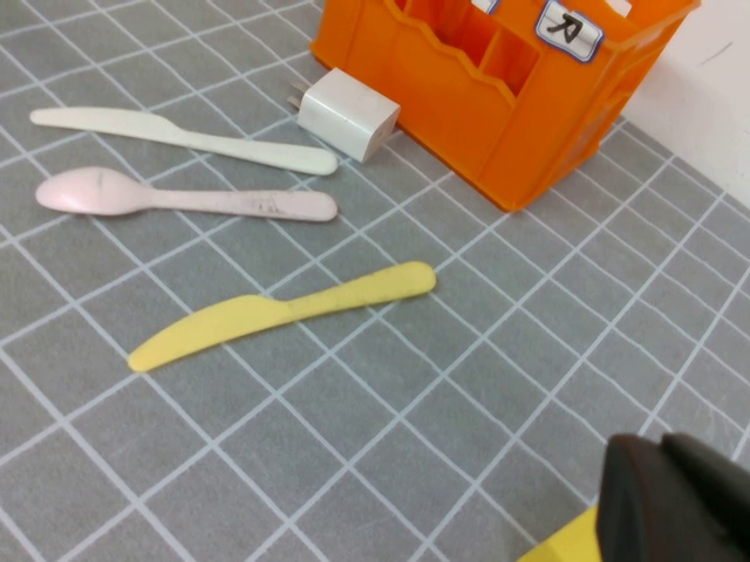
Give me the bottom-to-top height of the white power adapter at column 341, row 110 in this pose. about 2.9cm
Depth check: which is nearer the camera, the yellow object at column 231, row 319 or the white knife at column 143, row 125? the yellow object
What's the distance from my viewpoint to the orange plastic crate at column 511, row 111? about 44.1cm
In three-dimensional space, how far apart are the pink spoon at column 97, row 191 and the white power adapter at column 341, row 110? about 16.2cm
